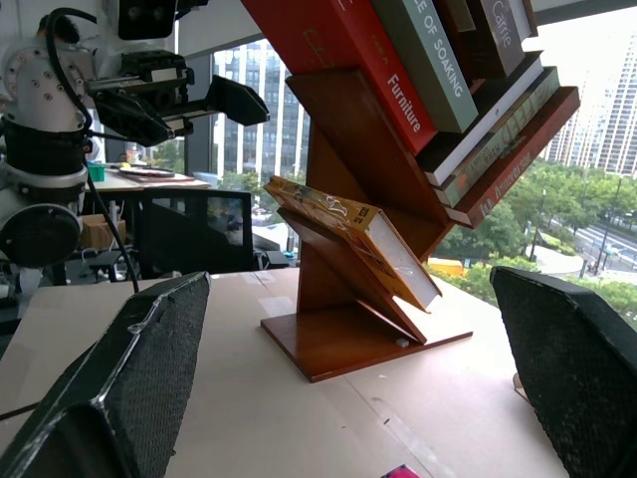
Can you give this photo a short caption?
Slanted wooden bookshelf on a table by a window

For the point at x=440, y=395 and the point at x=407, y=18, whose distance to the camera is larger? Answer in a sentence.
That would be the point at x=440, y=395.

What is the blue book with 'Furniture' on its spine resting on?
The book with 'Furniture' on its spine is red, not blue, and it rests on a slanted wooden shelf.

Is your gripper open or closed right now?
Open, with nothing between the fingers

